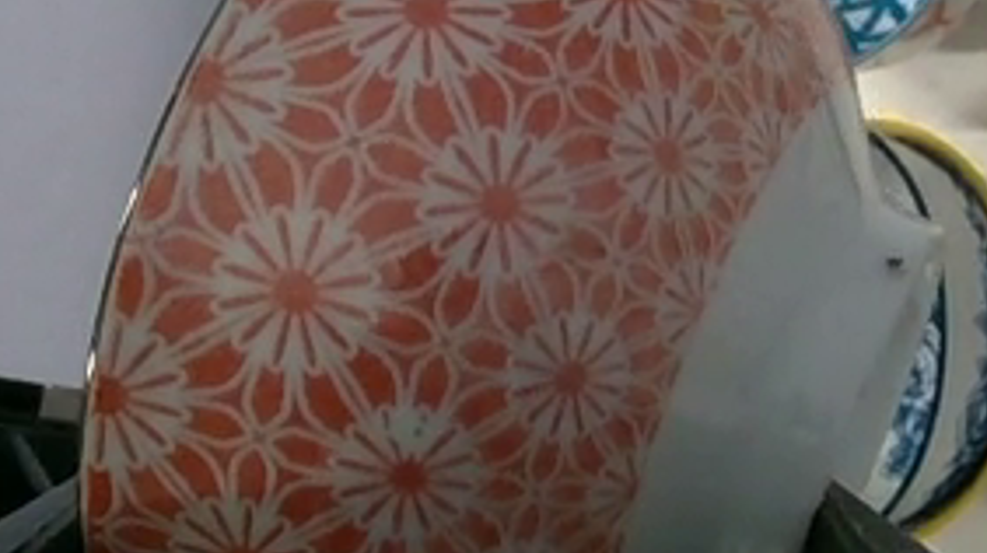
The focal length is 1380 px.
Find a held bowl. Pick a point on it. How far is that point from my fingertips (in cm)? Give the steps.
Where the fingertips would meet: at (456, 496), depth ≈ 14.9 cm
Held bowl: at (481, 267), depth ≈ 11.1 cm
Ahead = object depth - fingertip depth = 11.1 - 14.9 = -3.8 cm
Right of the fingertips ≈ 0.3 cm
Down from the fingertips ≈ -2.3 cm
Distance = √(ahead² + right² + down²) = √((-3.8)² + 0.3² + (-2.3)²) = 4.5 cm
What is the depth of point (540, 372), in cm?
11.3
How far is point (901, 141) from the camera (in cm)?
36.2
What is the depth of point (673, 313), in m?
0.117
